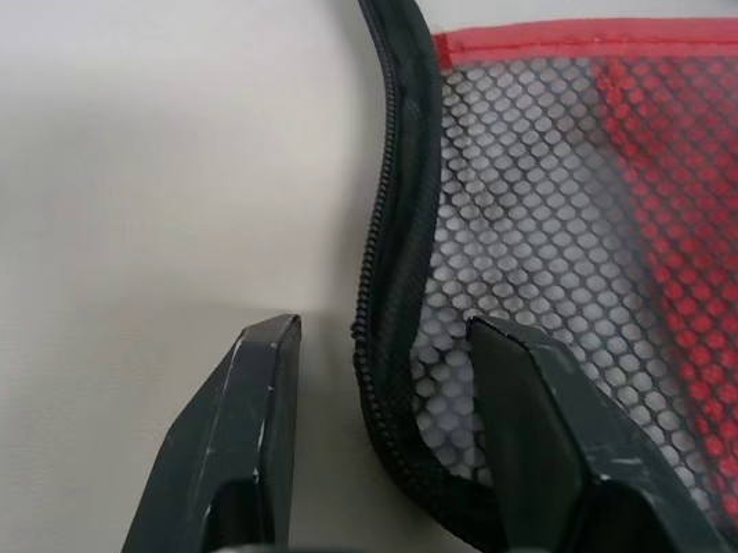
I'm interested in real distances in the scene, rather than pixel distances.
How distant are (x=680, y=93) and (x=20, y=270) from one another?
0.151 meters

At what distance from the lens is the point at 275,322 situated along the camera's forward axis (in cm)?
9.2

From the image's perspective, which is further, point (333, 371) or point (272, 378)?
point (333, 371)

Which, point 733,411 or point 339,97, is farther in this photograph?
point 339,97

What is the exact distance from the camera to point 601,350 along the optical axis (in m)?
0.105

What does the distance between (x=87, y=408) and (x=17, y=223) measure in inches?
1.82

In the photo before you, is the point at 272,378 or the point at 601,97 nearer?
the point at 272,378

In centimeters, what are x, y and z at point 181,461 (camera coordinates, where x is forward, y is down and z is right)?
(6.3, 2.2, -2.2)

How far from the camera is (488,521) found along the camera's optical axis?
90 mm

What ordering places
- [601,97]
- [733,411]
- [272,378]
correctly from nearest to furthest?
[272,378] < [733,411] < [601,97]

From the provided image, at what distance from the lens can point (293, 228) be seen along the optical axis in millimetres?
117

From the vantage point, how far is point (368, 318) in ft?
0.335

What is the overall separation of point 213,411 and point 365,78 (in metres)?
0.093

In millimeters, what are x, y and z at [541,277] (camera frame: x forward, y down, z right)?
(112, 0, 34)

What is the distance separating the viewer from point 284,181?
0.399 feet

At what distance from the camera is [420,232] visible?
0.373 feet

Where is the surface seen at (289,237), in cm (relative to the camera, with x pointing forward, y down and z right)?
(11.6, -0.8, -1.7)

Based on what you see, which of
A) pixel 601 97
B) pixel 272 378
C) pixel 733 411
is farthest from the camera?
pixel 601 97

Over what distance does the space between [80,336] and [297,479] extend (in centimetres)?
5.1

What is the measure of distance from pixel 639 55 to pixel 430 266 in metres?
0.076

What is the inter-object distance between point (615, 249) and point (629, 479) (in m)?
0.062

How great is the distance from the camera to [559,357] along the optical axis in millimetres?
78

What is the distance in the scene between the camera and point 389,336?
0.103 m
